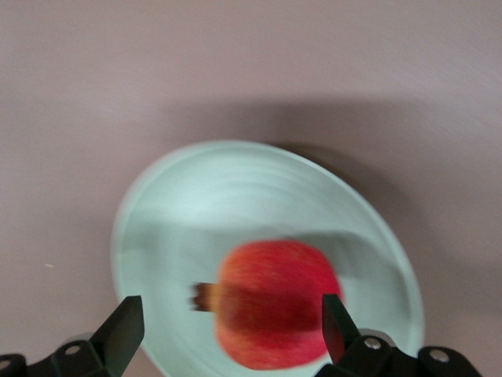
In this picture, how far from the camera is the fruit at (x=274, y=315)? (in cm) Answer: 16.6 centimeters or so.
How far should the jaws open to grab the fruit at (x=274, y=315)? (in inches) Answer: Something like 3.1 inches.
